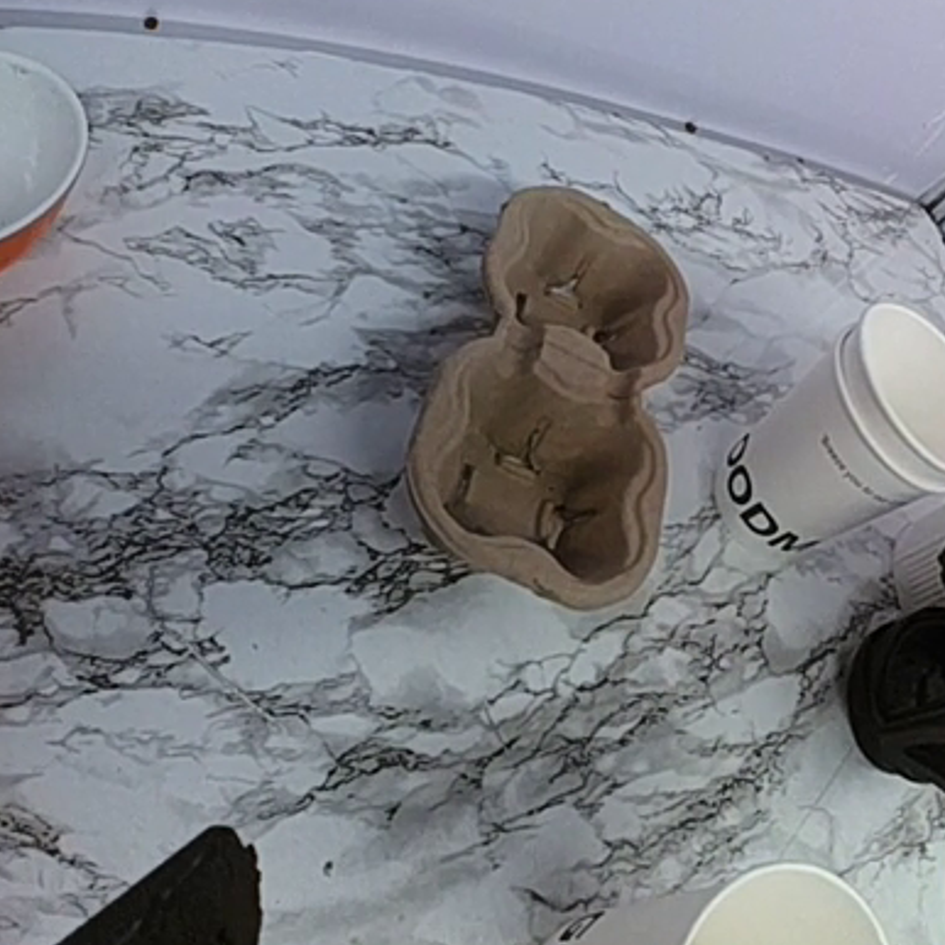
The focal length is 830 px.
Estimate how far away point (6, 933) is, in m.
0.18
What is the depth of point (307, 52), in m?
0.43
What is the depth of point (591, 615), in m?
0.35
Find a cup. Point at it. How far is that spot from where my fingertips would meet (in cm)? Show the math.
Where the fingertips would meet: at (602, 879), depth ≈ 9.3 cm
Cup: at (887, 427), depth ≈ 32.1 cm
Forward = object depth - fingertip depth = 32.1 - 9.3 = 22.8 cm
Right of the fingertips ≈ 11.8 cm
Down from the fingertips ≈ -6.2 cm
Distance = √(forward² + right² + down²) = √(22.8² + 11.8² + (-6.2)²) = 26.4 cm
